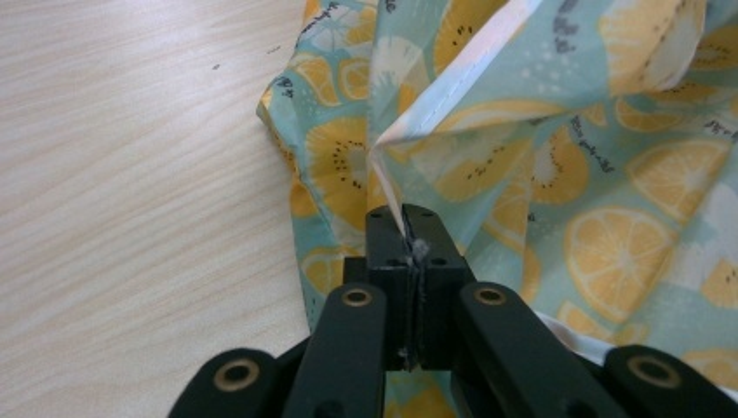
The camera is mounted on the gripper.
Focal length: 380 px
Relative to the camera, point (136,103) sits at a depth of 19.1cm.
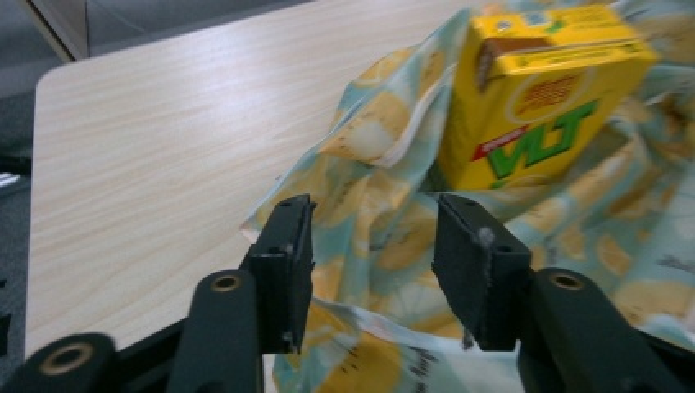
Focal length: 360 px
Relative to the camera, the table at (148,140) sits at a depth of 26.1cm.
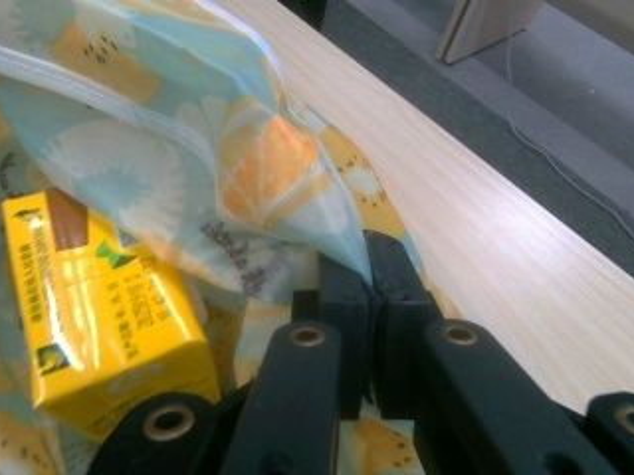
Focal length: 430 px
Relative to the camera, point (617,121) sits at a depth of 145.9cm.
